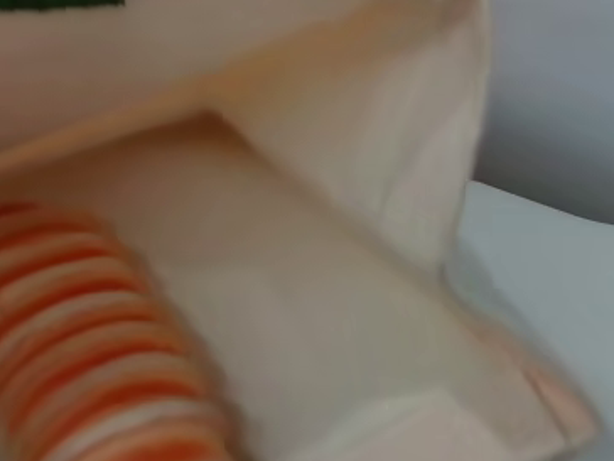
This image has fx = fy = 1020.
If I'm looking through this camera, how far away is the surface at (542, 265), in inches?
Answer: 13.0 inches
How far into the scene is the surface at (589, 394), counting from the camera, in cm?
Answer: 28.5 centimeters
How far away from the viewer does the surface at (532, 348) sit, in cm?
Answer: 28.9 centimeters
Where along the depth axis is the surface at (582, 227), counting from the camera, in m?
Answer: 0.341 meters
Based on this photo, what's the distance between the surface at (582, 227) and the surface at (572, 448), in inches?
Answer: 3.9 inches
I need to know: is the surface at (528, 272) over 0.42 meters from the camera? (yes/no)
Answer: no
